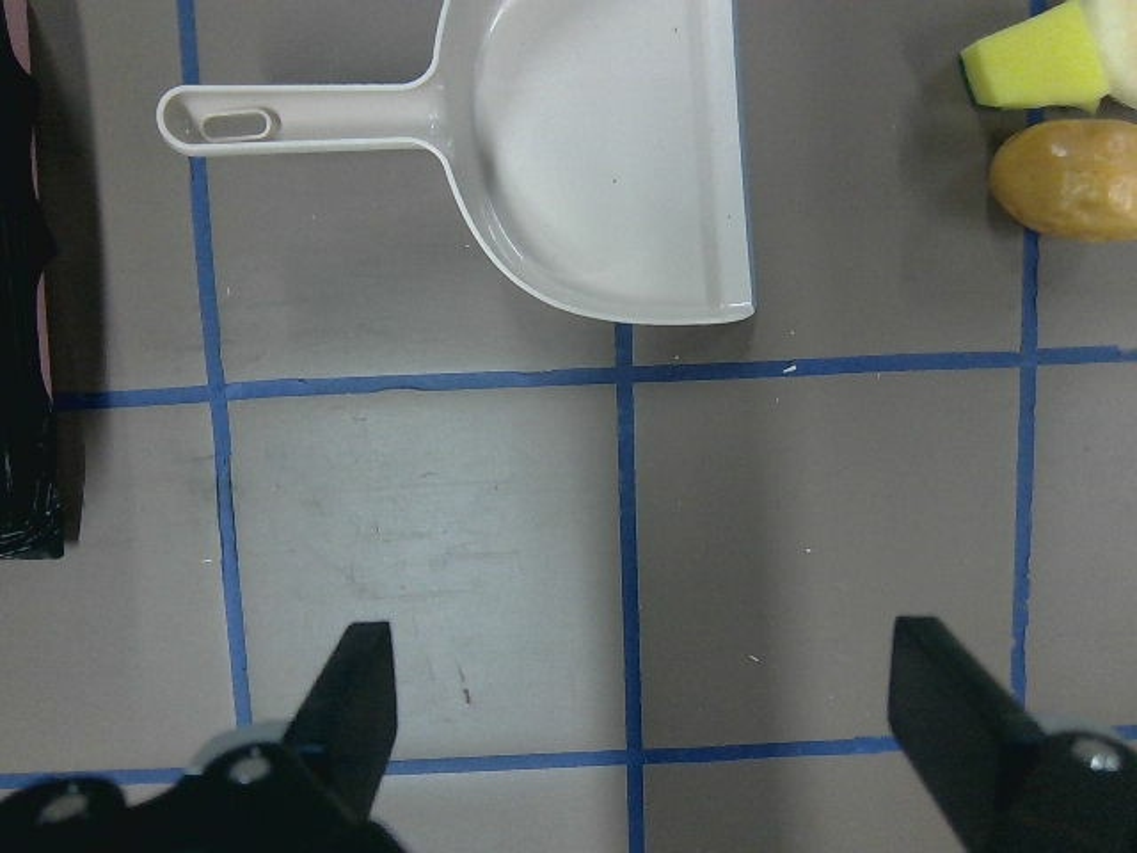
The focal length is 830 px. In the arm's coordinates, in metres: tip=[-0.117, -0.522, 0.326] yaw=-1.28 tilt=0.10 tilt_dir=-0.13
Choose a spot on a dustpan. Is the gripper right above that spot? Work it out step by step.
Dustpan: pixel (606, 159)
Going straight down, the gripper lands at: (593, 423)
Error right in the picture ≈ 0.010 m
Error up in the picture ≈ 0.151 m
Picture right, in the arm's axes = (cos(yaw), sin(yaw)) = (cos(-1.28), sin(-1.28)) = (0.287, -0.958)
Picture up, in the arm's axes = (-sin(yaw), cos(yaw)) = (0.958, 0.287)
Move = error right · picture right + error up · picture up = 0.010 · (0.287, -0.958) + 0.151 · (0.958, 0.287) = (0.148, 0.034) m
Goal = tip + move = (-0.117, -0.522) + (0.148, 0.034) = (0.031, -0.488) m
Length of the move = √(0.148² + 0.034²) = 0.152 m
Lined up (within 0.02 m)? 0.152 ≥ 0.02, so no
